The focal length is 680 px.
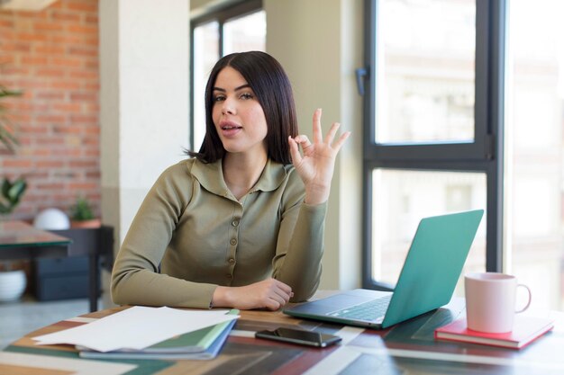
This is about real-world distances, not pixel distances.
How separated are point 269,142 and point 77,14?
11.7ft

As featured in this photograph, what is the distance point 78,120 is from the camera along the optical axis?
489cm

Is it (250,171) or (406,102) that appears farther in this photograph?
(406,102)

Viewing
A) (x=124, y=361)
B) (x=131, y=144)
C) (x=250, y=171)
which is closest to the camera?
(x=124, y=361)

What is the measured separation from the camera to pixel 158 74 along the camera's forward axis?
3.04 metres

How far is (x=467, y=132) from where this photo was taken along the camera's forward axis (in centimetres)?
272

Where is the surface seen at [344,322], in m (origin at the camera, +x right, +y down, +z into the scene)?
(0.11, 0.24, 1.18)

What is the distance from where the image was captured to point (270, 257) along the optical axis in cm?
172

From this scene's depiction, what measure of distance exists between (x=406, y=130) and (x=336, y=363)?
7.28 feet

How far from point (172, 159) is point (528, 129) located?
152cm

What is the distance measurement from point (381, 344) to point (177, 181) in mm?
786

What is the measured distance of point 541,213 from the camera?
8.58ft

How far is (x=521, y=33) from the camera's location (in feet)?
8.32

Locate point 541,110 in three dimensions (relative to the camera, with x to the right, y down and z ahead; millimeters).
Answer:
(982, -293, 2557)

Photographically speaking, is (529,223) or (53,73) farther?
(53,73)

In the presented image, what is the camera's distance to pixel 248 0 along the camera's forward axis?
405 centimetres

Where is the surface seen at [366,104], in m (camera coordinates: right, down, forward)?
(0.39, -0.39, 3.14)

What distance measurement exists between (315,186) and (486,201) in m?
1.30

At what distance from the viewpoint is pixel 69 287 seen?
4.68m

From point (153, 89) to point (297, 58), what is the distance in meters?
0.75

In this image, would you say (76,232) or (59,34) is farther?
(59,34)

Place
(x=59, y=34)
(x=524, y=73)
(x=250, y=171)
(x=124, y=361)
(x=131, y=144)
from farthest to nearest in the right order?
(x=59, y=34) > (x=131, y=144) > (x=524, y=73) > (x=250, y=171) > (x=124, y=361)

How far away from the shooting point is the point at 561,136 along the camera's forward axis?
2.53 meters
